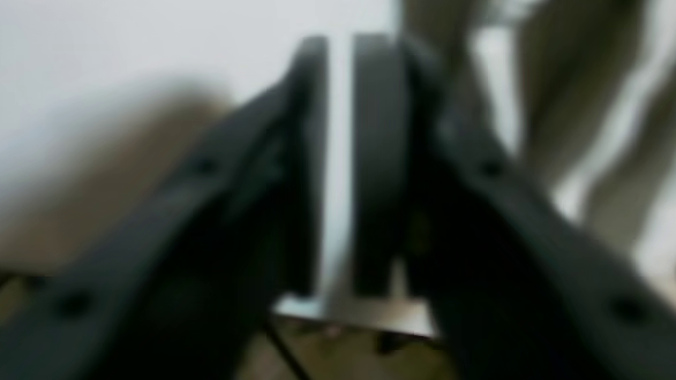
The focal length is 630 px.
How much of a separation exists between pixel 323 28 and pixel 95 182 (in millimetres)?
64

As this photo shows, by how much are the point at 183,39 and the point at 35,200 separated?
4.7cm

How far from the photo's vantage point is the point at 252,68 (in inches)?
5.80

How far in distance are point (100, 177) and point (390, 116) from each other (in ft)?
0.248

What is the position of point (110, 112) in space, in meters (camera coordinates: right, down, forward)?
(-0.049, -0.017, 0.134)

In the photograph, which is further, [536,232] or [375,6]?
[375,6]

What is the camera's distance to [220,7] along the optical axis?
0.134 meters

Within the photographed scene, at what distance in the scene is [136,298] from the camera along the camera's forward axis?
0.066m

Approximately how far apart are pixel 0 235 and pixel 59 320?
0.278ft

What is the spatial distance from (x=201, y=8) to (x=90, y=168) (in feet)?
0.140

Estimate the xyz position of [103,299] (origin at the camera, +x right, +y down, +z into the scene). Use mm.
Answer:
(-24, 11, 66)

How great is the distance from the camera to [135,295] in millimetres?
66

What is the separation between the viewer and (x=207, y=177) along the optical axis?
8.4cm

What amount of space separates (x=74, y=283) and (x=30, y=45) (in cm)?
6.9

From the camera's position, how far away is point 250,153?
88mm

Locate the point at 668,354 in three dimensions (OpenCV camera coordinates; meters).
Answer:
(0.031, 0.015, 0.060)

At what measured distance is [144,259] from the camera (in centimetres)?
7.1

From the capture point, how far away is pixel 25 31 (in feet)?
0.379

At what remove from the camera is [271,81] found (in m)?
0.152
